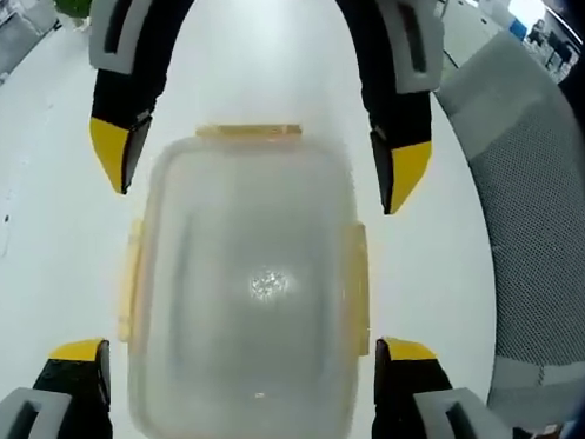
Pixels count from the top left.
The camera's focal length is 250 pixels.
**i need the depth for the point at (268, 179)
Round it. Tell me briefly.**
21 centimetres or so.

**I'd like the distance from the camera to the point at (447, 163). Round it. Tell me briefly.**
23 centimetres or so.

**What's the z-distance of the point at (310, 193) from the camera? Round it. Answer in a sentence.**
The point at (310, 193) sits about 21 centimetres away.

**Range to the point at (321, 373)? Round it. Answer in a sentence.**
The depth is 15 centimetres.

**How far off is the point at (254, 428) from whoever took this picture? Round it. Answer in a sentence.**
Its depth is about 13 centimetres.

